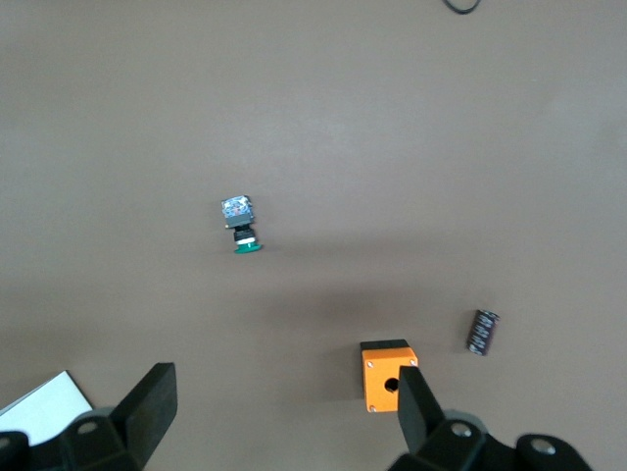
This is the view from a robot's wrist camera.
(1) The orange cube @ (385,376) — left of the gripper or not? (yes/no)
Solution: No.
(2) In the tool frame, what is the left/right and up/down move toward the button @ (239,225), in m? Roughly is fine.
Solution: Left by 0.09 m / up by 0.03 m.
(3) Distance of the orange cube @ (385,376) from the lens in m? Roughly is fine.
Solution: 0.52 m.
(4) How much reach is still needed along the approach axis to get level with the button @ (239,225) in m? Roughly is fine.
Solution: 0.37 m.
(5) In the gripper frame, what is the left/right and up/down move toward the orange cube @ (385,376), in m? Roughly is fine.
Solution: Right by 0.11 m / down by 0.17 m.
